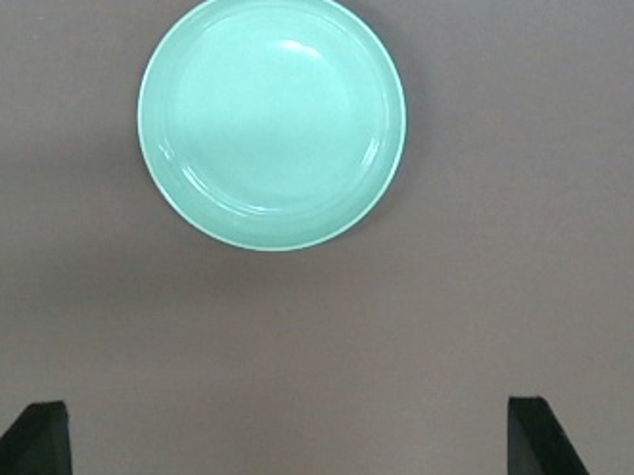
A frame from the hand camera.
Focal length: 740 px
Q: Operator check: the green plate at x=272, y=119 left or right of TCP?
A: left
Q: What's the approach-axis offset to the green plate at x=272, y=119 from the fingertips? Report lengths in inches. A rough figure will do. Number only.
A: 16
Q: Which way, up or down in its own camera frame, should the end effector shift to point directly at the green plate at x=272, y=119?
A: up
